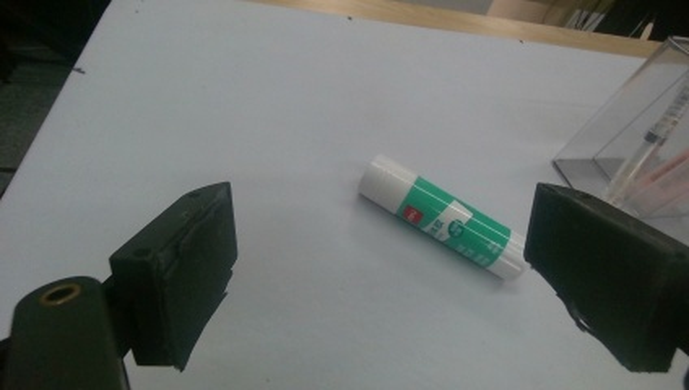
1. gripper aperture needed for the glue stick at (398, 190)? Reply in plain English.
The physical width of the glue stick at (398, 190) comes out to 2.4 cm.
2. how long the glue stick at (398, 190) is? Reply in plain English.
The maximum extent of the glue stick at (398, 190) is roughly 9.7 cm.
